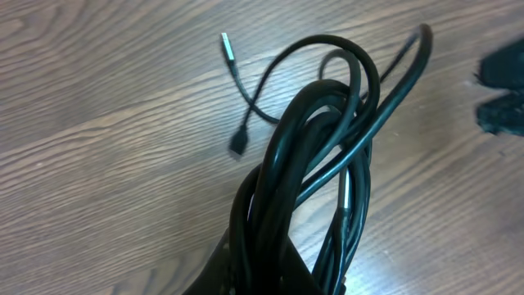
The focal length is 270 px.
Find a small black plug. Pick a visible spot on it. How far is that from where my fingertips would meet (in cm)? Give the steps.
Where the fingertips would meet: at (260, 242), depth ≈ 9.5 cm
Small black plug: at (239, 139), depth ≈ 27.5 cm
Ahead = object depth - fingertip depth = 27.5 - 9.5 = 18.0 cm
Right of the fingertips ≈ -2.3 cm
Down from the fingertips ≈ -4.2 cm
Total distance = √(ahead² + right² + down²) = √(18.0² + (-2.3)² + (-4.2)²) = 18.6 cm
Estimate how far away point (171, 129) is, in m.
0.271
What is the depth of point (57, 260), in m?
0.259
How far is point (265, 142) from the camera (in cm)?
27.7
